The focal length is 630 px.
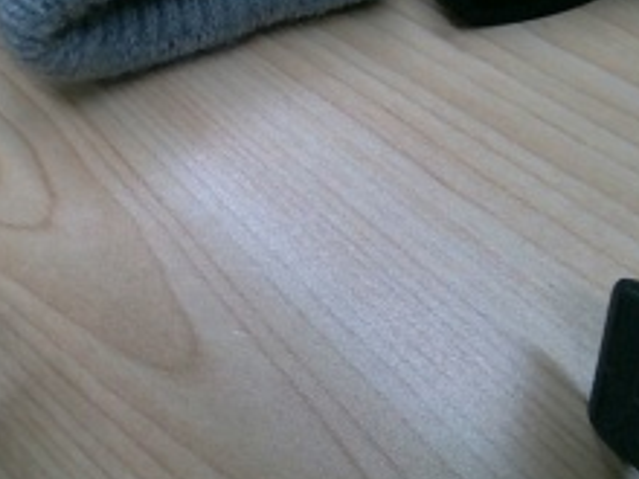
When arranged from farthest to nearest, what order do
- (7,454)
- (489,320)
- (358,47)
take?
(358,47)
(489,320)
(7,454)

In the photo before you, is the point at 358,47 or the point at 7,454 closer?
the point at 7,454

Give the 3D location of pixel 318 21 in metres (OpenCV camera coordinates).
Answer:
(-0.001, -0.046, 0.137)

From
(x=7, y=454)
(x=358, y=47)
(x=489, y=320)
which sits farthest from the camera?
(x=358, y=47)

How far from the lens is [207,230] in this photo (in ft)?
0.36

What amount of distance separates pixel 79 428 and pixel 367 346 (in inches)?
1.84

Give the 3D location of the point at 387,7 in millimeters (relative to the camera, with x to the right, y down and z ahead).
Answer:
(14, -50, 141)

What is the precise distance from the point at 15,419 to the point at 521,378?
0.258ft

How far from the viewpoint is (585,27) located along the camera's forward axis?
145 mm

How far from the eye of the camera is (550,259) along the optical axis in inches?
4.55

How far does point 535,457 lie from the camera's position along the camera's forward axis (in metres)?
0.10

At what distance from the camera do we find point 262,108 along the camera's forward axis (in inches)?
4.87

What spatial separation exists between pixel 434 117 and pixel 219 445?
0.07m

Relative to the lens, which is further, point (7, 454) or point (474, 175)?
point (474, 175)

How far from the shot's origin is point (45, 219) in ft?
0.35

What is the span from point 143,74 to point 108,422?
0.07 meters

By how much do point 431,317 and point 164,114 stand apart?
2.45 inches

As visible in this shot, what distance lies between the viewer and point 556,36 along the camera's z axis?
0.14 meters

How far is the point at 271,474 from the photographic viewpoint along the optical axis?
0.09 m

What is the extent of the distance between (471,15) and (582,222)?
0.05 meters

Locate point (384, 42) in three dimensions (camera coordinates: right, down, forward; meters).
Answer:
(0.013, -0.041, 0.136)

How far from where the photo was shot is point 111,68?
11.5 cm
